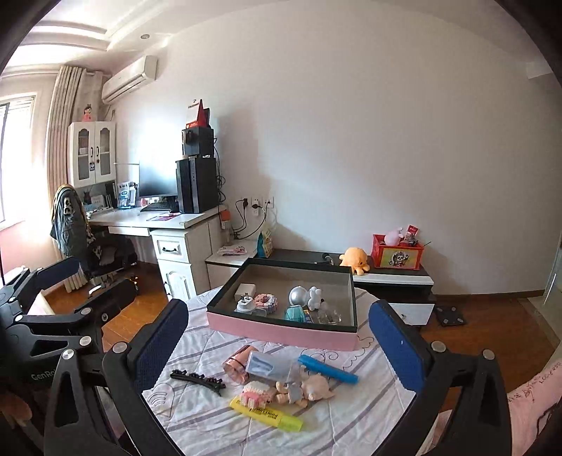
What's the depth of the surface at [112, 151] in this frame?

About 176.7 centimetres.

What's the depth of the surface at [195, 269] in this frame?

About 128.8 centimetres.

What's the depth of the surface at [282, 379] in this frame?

About 23.5 centimetres.

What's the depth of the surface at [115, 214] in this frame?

About 159.1 centimetres.

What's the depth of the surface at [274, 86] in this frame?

About 128.6 centimetres.

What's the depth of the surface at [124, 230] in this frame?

About 129.3 centimetres.

